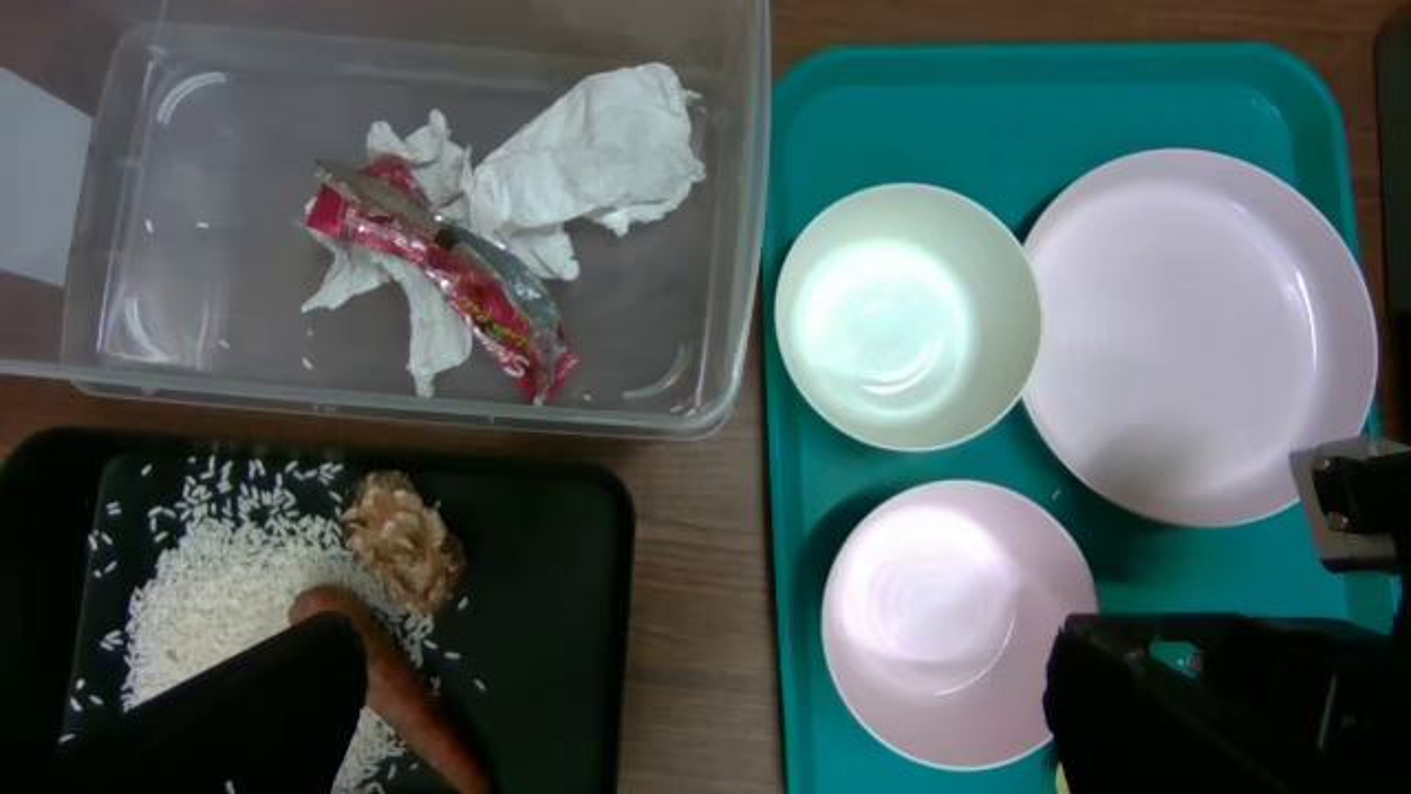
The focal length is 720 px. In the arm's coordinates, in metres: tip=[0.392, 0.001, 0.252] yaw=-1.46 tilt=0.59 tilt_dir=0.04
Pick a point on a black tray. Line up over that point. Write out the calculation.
Black tray: at (536, 514)
Where the gripper would land: (678, 535)
Error right in the image ≈ -0.067 m
Error up in the image ≈ 0.010 m
Image right, in the arm's axes = (cos(yaw), sin(yaw)) = (cos(-1.46), sin(-1.46)) = (0.111, -0.994)
Image up, in the arm's axes = (-sin(yaw), cos(yaw)) = (0.994, 0.111)
Move = error right × image right + error up × image up = -0.067 × (0.111, -0.994) + 0.010 × (0.994, 0.111) = (0.003, 0.068) m
Target = tip + move = (0.392, 0.001) + (0.003, 0.068) = (0.395, 0.069) m
Length of the move = √(0.003² + 0.068²) = 0.068 m
Already lined up (within 0.02 m)? 0.068 ≥ 0.02, so no
